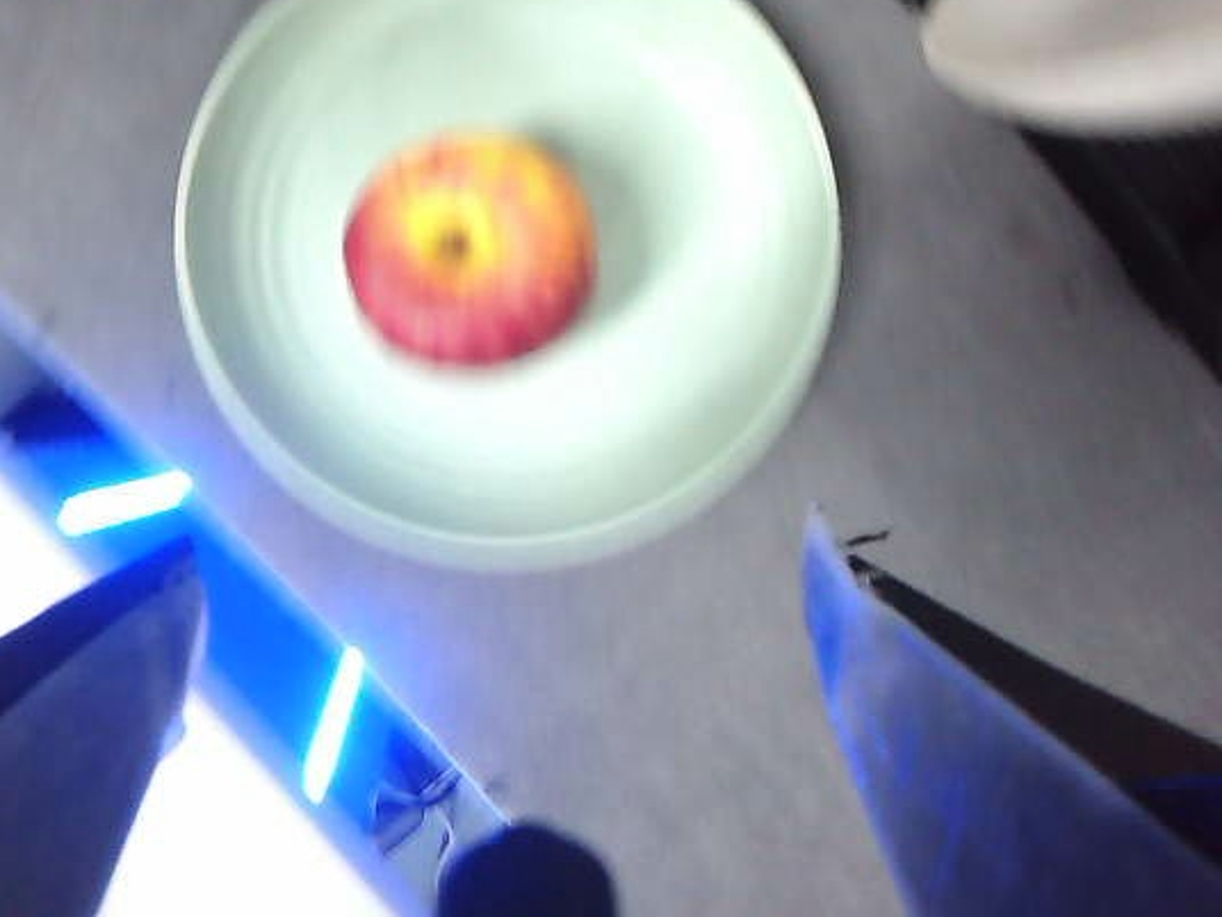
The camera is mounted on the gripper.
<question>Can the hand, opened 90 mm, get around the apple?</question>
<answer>yes</answer>
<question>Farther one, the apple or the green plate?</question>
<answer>the green plate</answer>
